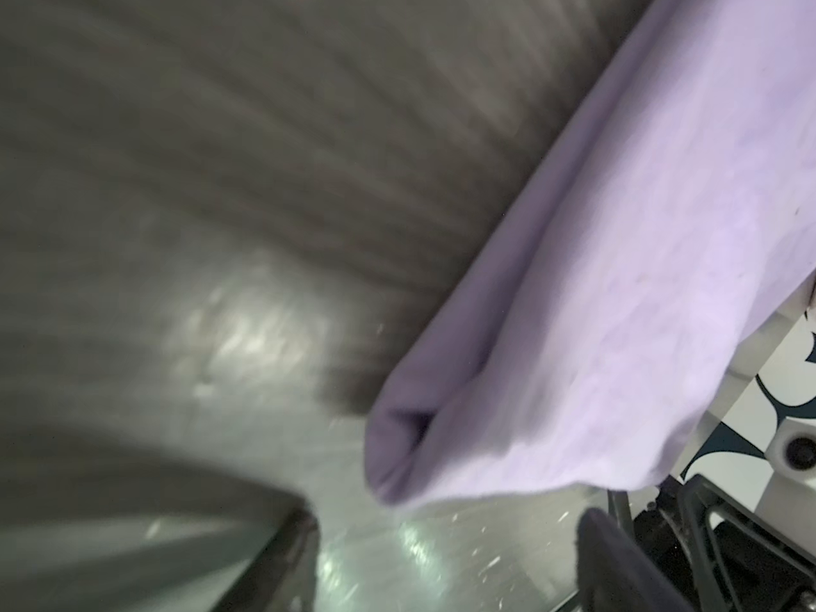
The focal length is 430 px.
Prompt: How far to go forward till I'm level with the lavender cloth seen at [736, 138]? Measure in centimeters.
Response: 3.2

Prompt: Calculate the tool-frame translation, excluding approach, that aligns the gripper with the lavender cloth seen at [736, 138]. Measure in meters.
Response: right: 0.063 and up: 0.074

